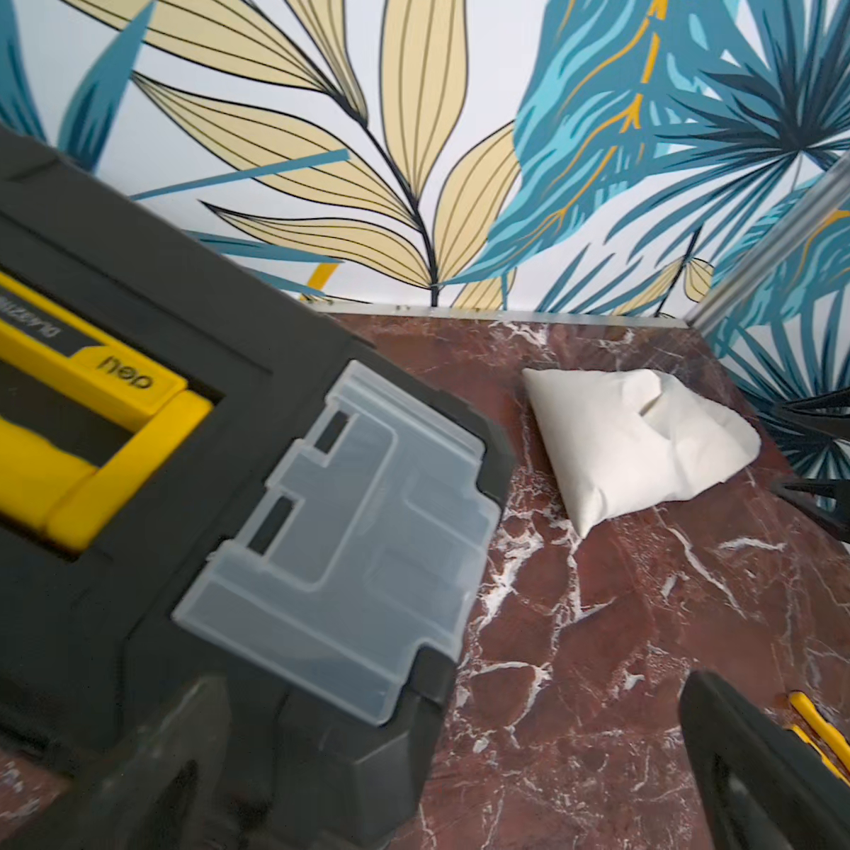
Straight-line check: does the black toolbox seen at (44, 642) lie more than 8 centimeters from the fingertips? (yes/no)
yes
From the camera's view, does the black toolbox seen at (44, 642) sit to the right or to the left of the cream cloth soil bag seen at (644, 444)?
left
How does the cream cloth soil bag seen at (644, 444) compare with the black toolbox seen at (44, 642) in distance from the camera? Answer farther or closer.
farther
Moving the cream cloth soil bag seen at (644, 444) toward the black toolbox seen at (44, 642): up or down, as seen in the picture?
down
